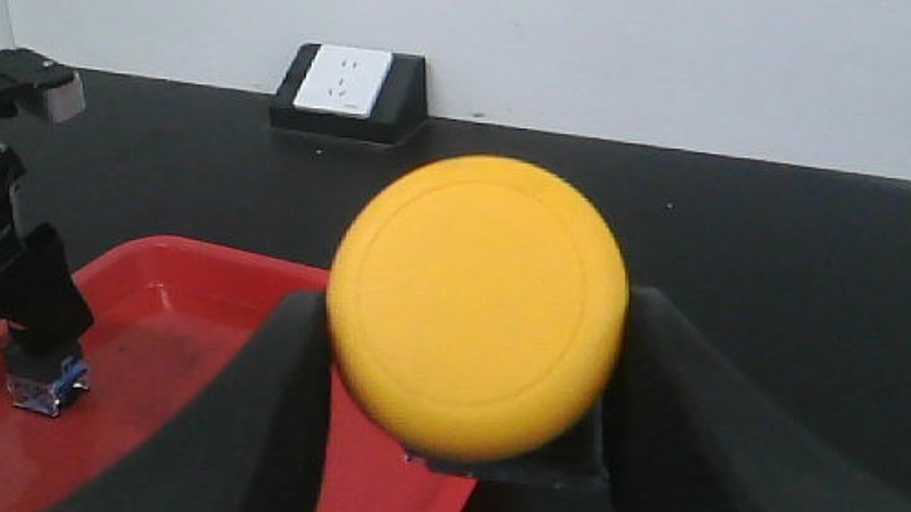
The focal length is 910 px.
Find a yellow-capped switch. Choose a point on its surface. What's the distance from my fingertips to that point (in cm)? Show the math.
Where the fingertips would meet: at (470, 357), depth ≈ 12.0 cm
Yellow-capped switch: at (479, 270), depth ≈ 11.0 cm
Ahead = object depth - fingertip depth = 11.0 - 12.0 = -1.0 cm
Right of the fingertips ≈ 0.1 cm
Down from the fingertips ≈ -1.3 cm
Straight-line distance = sqrt(ahead^2 + right^2 + down^2) = sqrt((-1.0)^2 + 0.1^2 + (-1.3)^2) = 1.6 cm
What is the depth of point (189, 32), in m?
1.065
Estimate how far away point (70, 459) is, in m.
0.508
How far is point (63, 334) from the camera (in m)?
0.532
